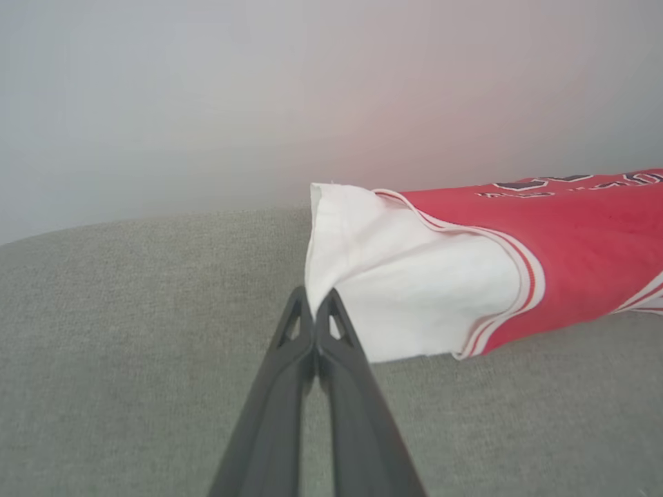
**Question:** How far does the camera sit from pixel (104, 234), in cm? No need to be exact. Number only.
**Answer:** 25

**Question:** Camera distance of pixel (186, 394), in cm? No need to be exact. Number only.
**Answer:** 19

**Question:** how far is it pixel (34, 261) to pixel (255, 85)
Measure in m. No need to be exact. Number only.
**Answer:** 0.22

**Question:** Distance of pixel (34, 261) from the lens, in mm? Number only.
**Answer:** 233

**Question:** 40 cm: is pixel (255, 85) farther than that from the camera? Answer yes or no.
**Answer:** no

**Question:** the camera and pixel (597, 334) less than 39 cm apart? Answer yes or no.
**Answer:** yes

